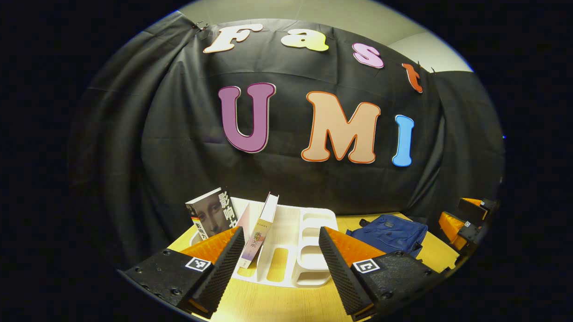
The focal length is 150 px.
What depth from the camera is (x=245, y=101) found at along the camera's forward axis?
1.786ft

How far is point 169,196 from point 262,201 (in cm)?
46.1

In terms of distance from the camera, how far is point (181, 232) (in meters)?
0.550

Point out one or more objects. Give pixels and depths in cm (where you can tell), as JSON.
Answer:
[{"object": "wooden table", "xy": [284, 309]}, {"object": "blue schoolbag", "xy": [391, 232]}, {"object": "portrait-cover book", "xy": [212, 218], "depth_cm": 31.2}, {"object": "thin pink-spined book", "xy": [260, 229], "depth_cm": 26.9}, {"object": "white bookshelf", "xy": [307, 265]}]

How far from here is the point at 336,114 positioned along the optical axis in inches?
21.24

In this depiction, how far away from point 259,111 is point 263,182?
0.341 m

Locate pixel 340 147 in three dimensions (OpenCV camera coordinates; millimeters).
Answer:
(218, -64, 570)

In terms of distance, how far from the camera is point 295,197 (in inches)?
25.80

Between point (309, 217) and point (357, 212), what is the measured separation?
424 millimetres

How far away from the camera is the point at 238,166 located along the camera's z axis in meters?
0.620

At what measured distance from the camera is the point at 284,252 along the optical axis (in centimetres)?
42.1

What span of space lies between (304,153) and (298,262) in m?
0.444

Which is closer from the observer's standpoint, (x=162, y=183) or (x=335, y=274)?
(x=335, y=274)

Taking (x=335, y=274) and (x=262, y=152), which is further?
(x=262, y=152)

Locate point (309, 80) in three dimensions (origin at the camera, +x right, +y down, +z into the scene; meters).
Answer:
(0.095, -0.381, 0.533)

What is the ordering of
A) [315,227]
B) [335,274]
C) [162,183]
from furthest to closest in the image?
[162,183], [315,227], [335,274]

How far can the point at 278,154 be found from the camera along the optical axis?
1.961 ft

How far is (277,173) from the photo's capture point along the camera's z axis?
62.2 centimetres
